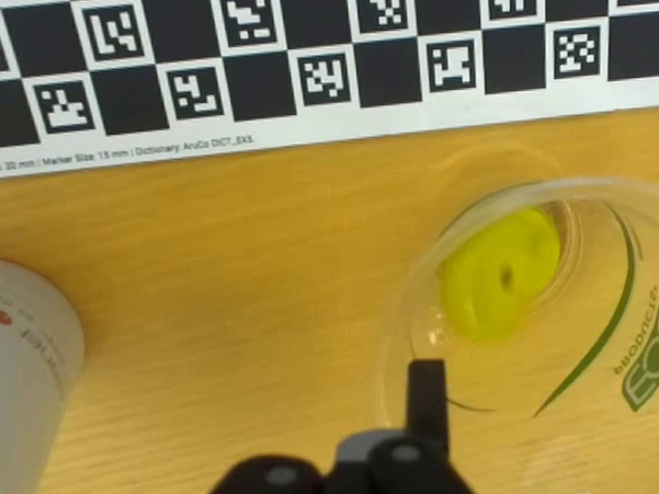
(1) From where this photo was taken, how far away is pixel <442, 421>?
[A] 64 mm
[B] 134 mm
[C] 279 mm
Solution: [B]
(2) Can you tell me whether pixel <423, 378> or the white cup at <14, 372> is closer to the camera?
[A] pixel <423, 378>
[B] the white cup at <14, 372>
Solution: [A]
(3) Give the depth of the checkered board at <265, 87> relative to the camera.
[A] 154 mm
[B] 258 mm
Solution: [B]
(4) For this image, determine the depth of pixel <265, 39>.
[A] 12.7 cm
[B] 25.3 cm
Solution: [B]
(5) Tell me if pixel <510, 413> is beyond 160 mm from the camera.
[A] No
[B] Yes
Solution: [B]
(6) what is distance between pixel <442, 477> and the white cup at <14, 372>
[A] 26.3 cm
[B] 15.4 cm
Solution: [B]
